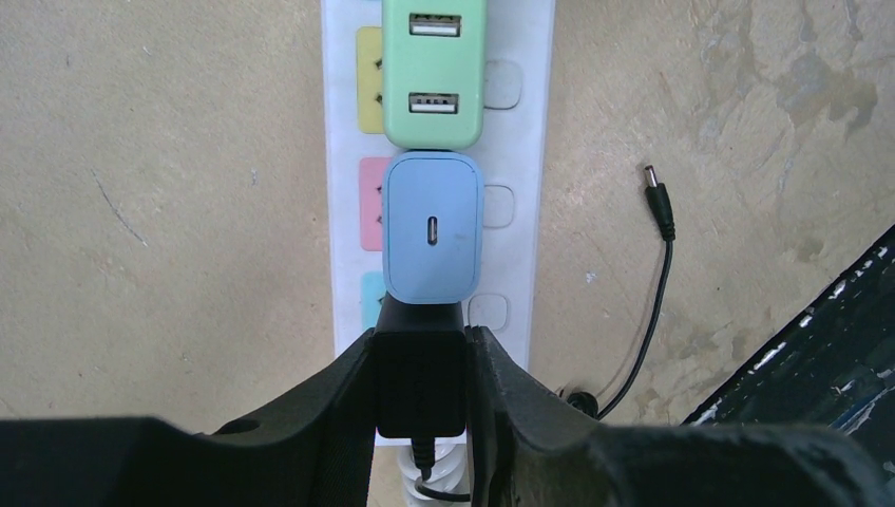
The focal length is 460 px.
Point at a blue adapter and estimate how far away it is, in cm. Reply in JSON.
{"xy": [433, 184], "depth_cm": 13.7}
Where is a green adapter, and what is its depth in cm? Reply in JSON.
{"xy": [433, 29], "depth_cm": 13.3}
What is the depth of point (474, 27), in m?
0.134
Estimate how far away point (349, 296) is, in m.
0.199
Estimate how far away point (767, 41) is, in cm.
18.8
